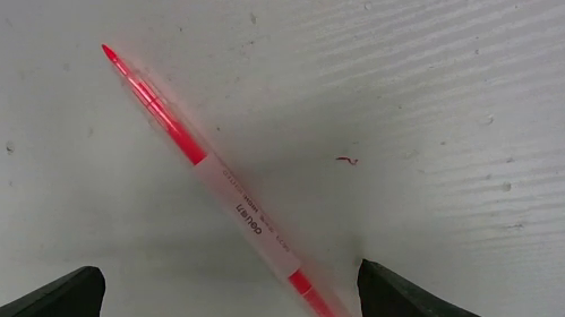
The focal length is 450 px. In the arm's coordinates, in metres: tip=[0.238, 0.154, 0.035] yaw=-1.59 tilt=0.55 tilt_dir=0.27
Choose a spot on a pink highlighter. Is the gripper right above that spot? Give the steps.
Pink highlighter: pixel (219, 179)
Spot straight below the gripper: (237, 257)
Gap right in the picture ≈ -0.005 m
Gap up in the picture ≈ 0.029 m
Picture right, in the arm's axes = (cos(yaw), sin(yaw)) = (cos(-1.59), sin(-1.59)) = (-0.019, -1.000)
Picture up, in the arm's axes = (-sin(yaw), cos(yaw)) = (1.000, -0.019)
Move = gap right × picture right + gap up × picture up = -0.005 × (-0.019, -1.000) + 0.029 × (1.000, -0.019) = (0.029, 0.004) m
Goal = tip + move = (0.238, 0.154) + (0.029, 0.004) = (0.267, 0.158) m
Distance to move = √(0.029² + 0.004²) = 0.029 m
Lined up (within 0.02 m)? 0.029 ≥ 0.02, so no
